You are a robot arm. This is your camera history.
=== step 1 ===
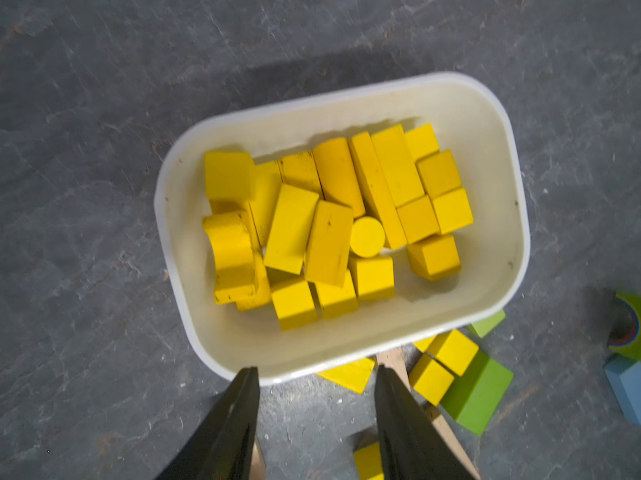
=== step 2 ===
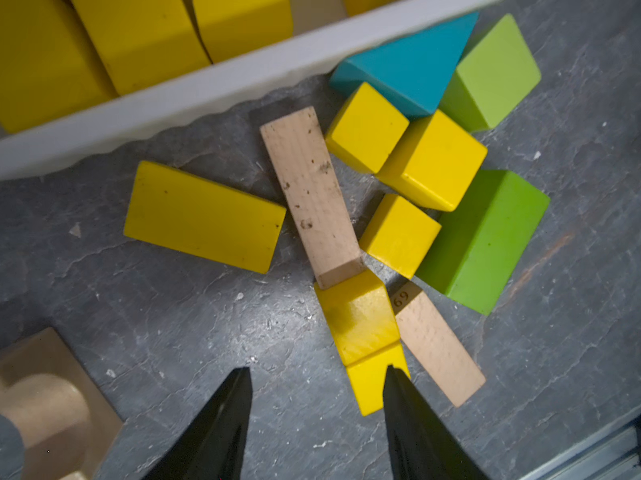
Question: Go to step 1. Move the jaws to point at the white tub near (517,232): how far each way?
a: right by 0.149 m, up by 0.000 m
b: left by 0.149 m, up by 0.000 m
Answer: a

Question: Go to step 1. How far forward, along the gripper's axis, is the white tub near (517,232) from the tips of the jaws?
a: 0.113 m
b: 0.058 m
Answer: a

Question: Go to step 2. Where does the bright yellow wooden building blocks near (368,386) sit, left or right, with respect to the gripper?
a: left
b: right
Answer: b

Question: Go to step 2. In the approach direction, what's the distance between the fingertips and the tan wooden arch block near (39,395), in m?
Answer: 0.012 m.

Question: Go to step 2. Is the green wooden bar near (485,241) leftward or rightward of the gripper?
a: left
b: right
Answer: b

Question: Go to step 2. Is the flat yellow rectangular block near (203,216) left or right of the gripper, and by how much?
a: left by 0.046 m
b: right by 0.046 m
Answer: a

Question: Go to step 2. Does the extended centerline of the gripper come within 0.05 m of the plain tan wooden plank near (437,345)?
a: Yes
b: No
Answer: b

